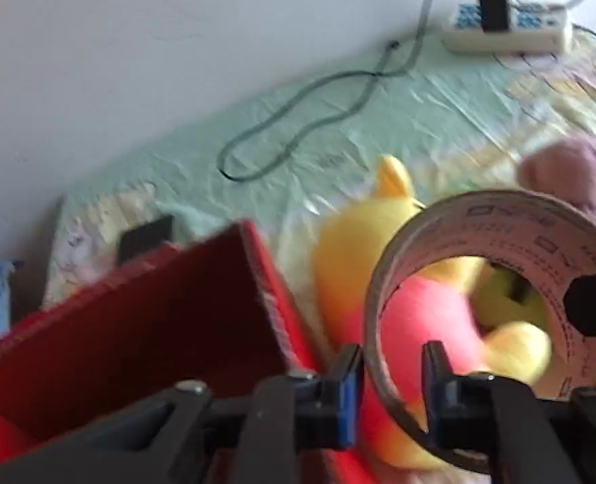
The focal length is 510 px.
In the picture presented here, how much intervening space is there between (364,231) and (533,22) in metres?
0.443

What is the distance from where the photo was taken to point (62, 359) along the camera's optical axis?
0.356 meters

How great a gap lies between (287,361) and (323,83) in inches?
19.63

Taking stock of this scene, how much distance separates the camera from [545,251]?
149 millimetres

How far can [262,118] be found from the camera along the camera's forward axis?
646 mm

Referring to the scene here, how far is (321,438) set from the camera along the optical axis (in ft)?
0.326

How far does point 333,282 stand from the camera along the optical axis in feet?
1.043

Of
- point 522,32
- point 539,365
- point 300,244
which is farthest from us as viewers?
point 522,32

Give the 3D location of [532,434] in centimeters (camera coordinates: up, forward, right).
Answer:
(-3.1, 7.0, 3.6)

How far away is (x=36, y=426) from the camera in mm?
398

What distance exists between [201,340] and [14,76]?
0.470m

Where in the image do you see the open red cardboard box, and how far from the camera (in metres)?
[119, 349], 0.367 metres

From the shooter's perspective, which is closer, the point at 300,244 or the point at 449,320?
the point at 449,320

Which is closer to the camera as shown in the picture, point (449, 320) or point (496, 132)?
point (449, 320)

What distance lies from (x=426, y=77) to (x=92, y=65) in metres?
0.436

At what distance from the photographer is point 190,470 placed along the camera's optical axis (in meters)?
0.078

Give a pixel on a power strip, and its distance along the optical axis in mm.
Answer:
(507, 29), 556 mm

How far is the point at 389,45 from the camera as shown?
677 millimetres

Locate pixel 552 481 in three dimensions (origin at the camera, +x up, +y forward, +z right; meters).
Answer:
(-0.033, 0.057, 0.033)
